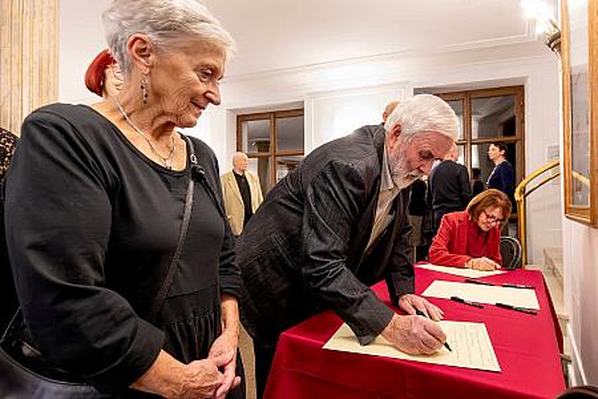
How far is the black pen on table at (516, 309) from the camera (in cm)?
139.1
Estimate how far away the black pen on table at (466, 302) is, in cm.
144.9
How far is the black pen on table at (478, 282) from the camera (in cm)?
186.9
